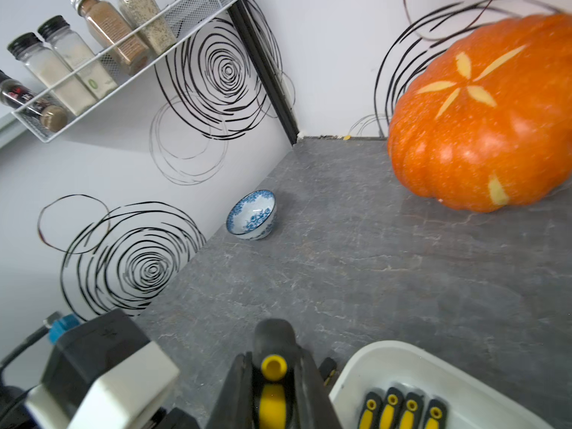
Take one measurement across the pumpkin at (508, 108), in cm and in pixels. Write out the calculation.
True size ≈ 19.9 cm
Edge pixels: (458, 40), (563, 181)
Size in pixels = √((563 - 458)² + (181 - 40)²) = 176 px
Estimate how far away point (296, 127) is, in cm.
77.9
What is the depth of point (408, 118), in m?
0.344
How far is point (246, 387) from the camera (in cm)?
7.4
